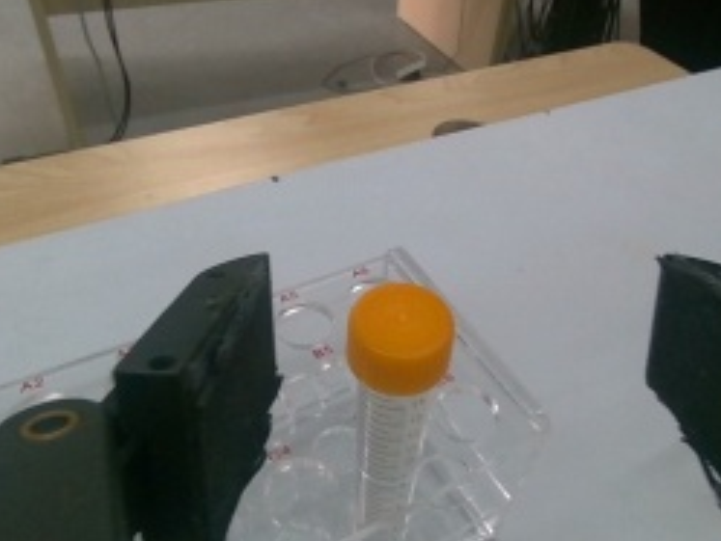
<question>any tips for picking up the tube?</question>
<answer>Grip gently, lift straight up</answer>
<question>Find the distance between the orange-capped tube seen at (x=398, y=383) and the camera.</question>
<answer>11.7 centimetres</answer>
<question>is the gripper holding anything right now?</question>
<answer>No, the jaws are open and not gripping anything.</answer>
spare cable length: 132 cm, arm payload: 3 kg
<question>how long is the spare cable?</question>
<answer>The spare cable is 132 cm long.</answer>
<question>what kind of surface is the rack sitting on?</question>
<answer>It's on a plain, light grey-blue tabletop.</answer>
